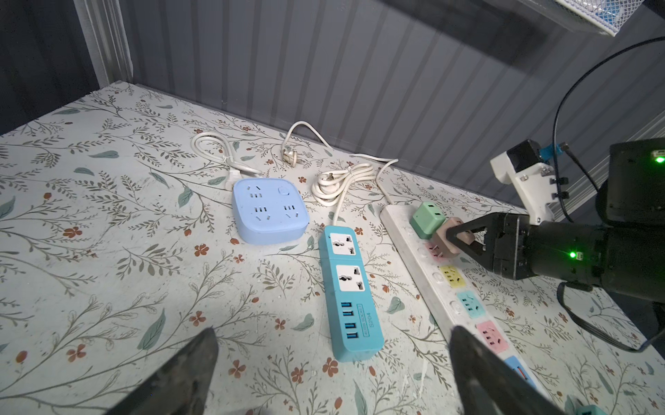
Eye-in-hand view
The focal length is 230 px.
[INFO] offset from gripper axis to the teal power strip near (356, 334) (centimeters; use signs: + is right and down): [+2.8, +13.7]
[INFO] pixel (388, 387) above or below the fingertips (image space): below
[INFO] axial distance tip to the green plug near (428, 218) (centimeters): 26.4
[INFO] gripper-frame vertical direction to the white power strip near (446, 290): down
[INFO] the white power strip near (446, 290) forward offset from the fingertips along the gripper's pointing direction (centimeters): 18.4
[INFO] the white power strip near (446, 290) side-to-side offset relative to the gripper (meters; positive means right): +0.165
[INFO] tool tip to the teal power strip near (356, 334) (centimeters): 17.4
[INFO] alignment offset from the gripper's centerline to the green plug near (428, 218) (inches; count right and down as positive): [+6.2, +3.7]
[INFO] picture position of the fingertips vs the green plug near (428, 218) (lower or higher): lower
